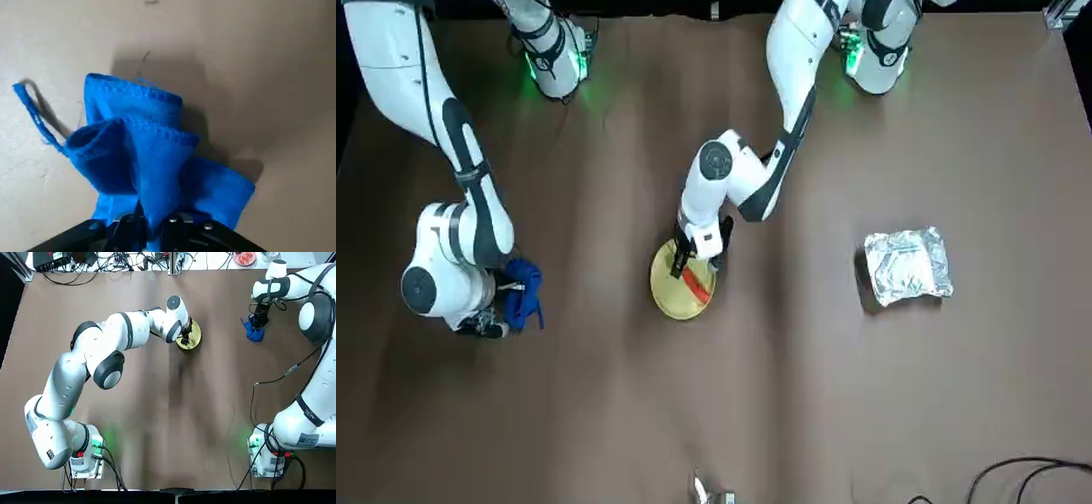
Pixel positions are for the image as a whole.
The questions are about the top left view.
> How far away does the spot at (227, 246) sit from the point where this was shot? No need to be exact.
86 mm
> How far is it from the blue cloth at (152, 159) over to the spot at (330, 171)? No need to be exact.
144 mm
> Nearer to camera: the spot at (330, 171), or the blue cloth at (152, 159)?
the blue cloth at (152, 159)
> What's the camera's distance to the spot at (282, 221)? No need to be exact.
180 mm
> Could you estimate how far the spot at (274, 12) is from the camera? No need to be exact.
114 mm
